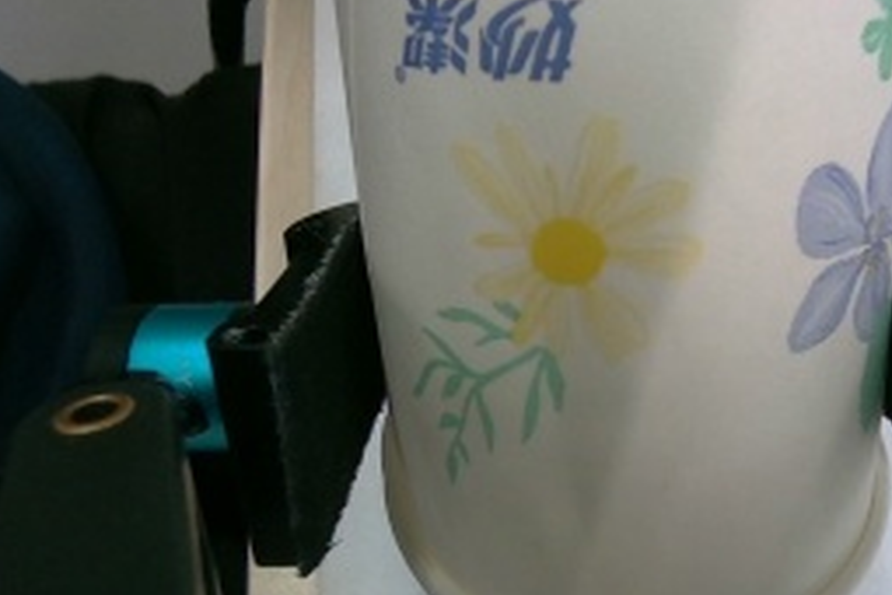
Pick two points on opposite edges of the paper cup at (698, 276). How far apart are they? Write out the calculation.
Physical span ≈ 5.9 cm
Edge pixels: (372, 276), (890, 276)
Apparent span = 890 − 372 = 518 px
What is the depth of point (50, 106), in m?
0.32
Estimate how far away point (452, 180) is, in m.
0.08
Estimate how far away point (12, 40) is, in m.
0.97
